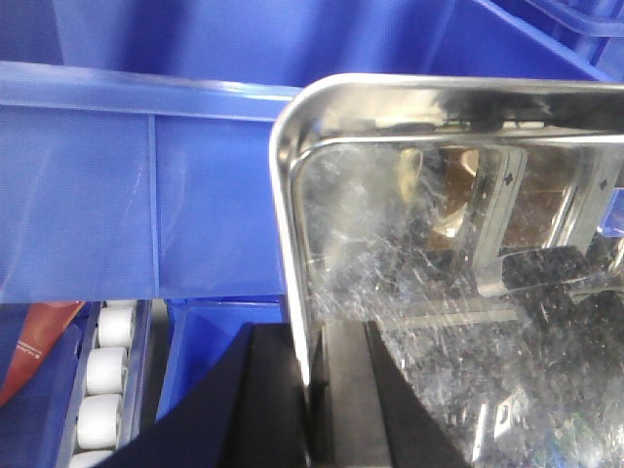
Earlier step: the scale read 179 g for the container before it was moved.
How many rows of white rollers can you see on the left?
Just one row
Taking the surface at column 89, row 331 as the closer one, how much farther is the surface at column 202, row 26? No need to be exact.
About 16 cm
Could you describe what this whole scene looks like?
A scuffed, see-through container with a thick, rounded rim fills the right side of the view, with dark gripper fingers at the bottom by its edge. Behind it are blue plastic bins, and a row of white rollers runs along the lower left beside a reddish-brown object.
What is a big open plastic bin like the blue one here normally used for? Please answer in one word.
Storage
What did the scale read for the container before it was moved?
The scale read 179 g.
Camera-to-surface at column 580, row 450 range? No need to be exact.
About 17 cm
